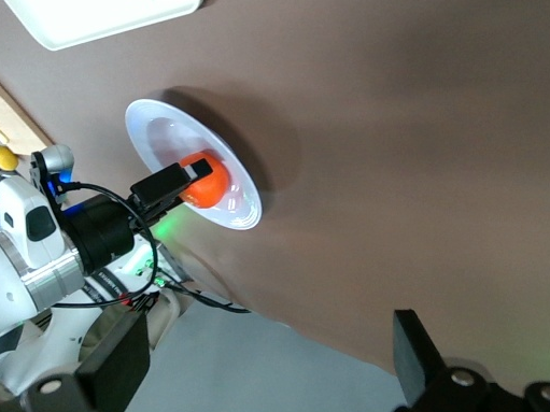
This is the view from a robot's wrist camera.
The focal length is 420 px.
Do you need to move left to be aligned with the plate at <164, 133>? yes
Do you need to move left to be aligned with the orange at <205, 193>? yes
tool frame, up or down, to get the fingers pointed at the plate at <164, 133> up
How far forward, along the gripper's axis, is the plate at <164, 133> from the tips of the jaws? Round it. 15 in
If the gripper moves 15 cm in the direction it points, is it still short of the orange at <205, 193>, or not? yes
